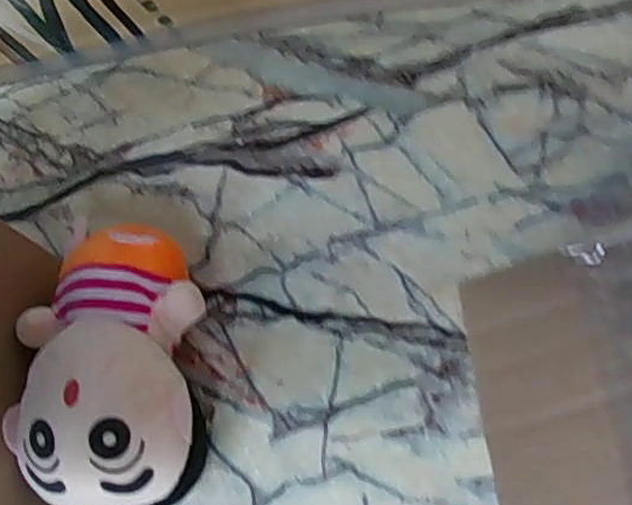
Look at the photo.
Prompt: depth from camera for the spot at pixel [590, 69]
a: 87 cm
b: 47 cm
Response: b

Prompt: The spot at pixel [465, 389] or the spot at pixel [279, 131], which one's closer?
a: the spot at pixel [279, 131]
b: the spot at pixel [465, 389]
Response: b

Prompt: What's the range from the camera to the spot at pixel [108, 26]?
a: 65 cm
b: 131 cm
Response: a

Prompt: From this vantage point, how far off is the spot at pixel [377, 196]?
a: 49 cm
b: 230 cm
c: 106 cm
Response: a

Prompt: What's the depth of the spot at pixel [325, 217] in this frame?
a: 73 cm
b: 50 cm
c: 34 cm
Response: b

